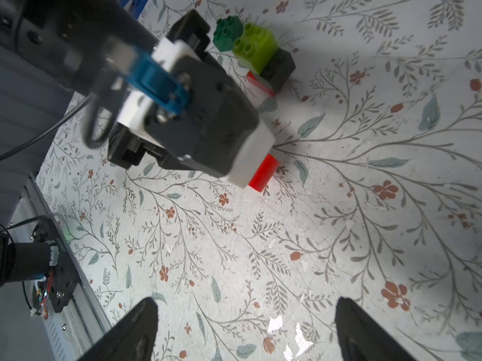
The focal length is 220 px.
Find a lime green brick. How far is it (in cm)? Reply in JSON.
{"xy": [255, 47], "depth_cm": 20.4}
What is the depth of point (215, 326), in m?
0.231
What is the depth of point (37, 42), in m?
0.127
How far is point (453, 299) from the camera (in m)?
0.148
